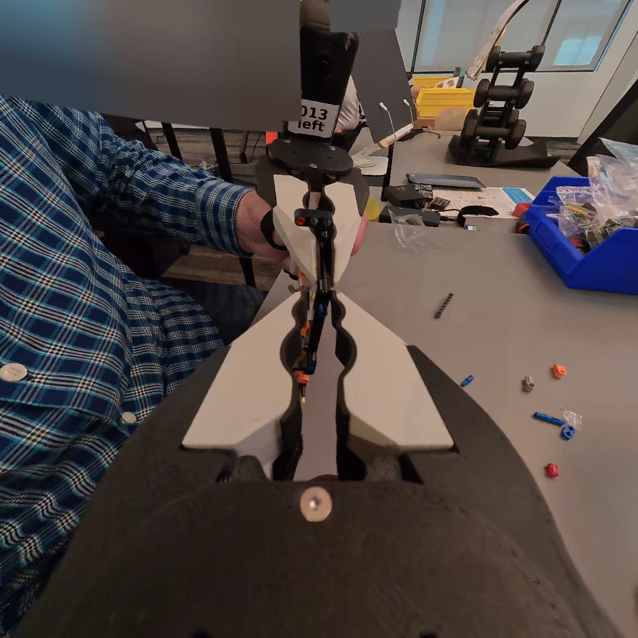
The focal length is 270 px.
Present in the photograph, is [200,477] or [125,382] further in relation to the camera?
[125,382]

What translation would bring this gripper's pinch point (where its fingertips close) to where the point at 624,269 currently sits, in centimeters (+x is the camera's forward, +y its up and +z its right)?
(21.8, 5.4, 42.2)

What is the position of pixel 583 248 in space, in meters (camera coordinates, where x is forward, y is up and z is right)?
(0.434, 0.114, 0.428)

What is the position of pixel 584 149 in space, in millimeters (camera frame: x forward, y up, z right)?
(1062, 674, 1054)

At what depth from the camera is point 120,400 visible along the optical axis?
0.634 feet

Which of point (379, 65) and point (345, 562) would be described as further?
point (379, 65)

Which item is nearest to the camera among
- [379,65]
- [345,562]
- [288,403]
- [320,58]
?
[345,562]

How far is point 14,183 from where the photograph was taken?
6.83 inches

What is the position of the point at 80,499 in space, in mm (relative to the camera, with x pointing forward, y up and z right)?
(183, -124, -163)

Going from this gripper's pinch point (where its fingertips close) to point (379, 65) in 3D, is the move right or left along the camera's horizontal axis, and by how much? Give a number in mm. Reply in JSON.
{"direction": "right", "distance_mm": 174}

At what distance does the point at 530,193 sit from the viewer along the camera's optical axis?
74.8 centimetres

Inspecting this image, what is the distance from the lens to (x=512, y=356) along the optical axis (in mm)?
323

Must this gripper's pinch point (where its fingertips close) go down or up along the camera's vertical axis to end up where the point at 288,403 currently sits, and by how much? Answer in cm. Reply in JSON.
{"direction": "down", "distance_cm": 3.8}

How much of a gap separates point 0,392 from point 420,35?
5.31 m

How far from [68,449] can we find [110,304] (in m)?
0.10

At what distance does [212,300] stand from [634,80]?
565.5 cm

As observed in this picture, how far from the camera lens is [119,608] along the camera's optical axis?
0.125 feet

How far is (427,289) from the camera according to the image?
41.7cm

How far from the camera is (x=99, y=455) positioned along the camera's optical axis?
0.19 metres

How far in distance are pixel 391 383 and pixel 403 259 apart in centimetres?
44.2

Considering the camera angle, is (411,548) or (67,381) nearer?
(411,548)

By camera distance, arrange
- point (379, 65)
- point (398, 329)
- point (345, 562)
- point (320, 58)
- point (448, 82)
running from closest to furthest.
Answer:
1. point (345, 562)
2. point (320, 58)
3. point (398, 329)
4. point (379, 65)
5. point (448, 82)

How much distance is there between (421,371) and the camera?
0.276ft

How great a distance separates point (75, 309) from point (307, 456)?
213 millimetres

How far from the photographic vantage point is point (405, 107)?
90.5cm

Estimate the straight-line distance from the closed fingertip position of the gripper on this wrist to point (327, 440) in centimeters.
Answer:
16.5

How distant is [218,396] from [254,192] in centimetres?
29.1
